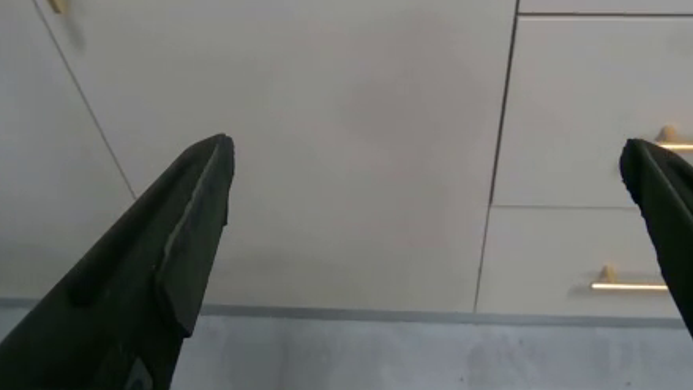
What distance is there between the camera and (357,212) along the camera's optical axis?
0.55m

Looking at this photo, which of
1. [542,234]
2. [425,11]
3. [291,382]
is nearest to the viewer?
[425,11]

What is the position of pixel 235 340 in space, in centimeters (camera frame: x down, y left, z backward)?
(21.1, 15.8, -78.9)

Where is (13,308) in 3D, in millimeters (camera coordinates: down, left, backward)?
(175, 514, -866)

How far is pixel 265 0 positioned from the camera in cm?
38.3

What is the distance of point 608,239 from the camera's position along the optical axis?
20.95 inches

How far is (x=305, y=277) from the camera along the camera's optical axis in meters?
0.66

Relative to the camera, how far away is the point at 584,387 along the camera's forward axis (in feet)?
2.19

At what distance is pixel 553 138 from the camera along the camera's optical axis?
443 mm

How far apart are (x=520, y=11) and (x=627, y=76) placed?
10.9 cm

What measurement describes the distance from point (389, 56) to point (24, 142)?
36.8 cm

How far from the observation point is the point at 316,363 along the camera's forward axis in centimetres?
74.6

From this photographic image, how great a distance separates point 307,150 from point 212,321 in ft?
1.41

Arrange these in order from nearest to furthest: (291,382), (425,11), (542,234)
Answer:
(425,11) < (542,234) < (291,382)

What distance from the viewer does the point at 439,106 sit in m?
0.43

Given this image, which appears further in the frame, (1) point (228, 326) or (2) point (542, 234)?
(1) point (228, 326)

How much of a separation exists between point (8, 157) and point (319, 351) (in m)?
0.45

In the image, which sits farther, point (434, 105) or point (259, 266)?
point (259, 266)

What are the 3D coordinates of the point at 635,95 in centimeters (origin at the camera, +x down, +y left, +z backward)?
(-8.2, -23.8, -40.1)

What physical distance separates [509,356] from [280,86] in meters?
0.49

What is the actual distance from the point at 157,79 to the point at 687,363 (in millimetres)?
729

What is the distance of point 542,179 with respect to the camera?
0.48 m

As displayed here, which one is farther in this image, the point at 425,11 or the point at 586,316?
the point at 586,316
